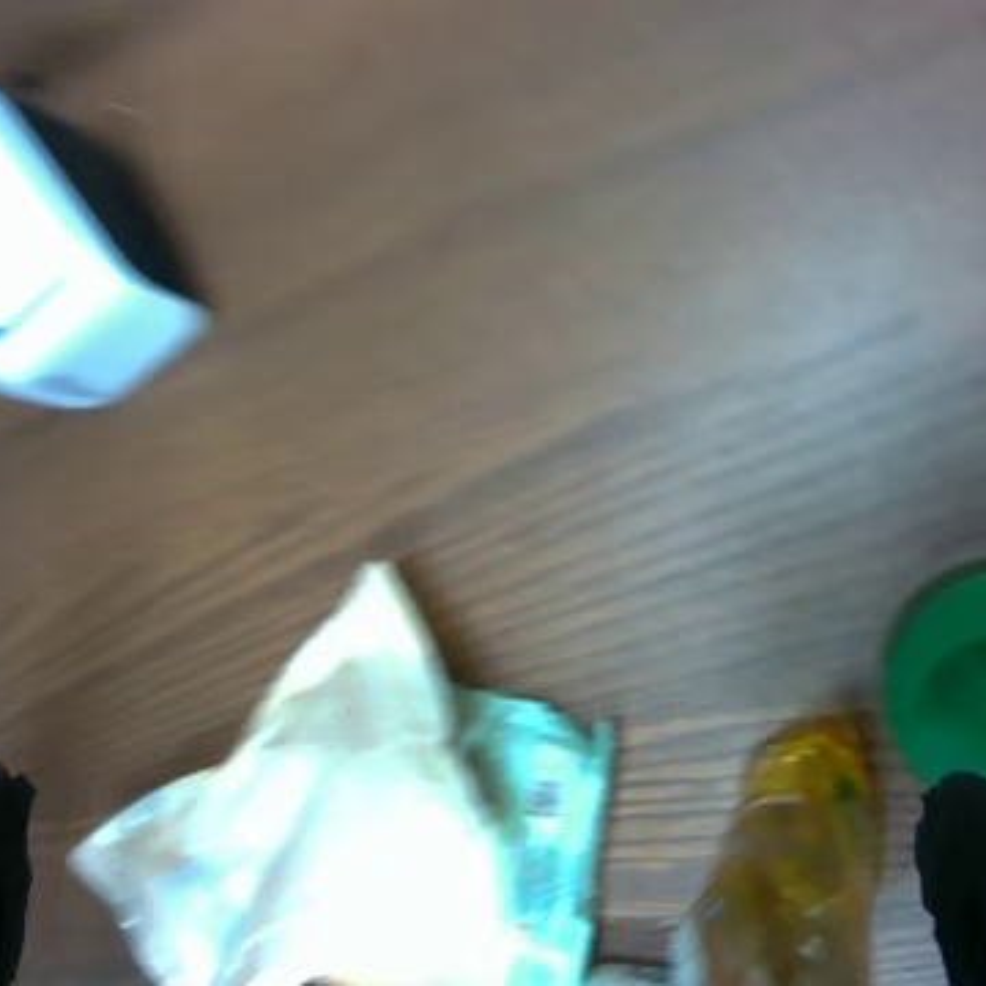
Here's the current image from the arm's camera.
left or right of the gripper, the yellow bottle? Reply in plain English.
Right, I think.
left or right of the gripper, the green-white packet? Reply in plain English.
Right, I think.
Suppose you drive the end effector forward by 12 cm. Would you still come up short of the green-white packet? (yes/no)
Yes
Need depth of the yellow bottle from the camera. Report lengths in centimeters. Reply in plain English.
Close to 21.8 cm.
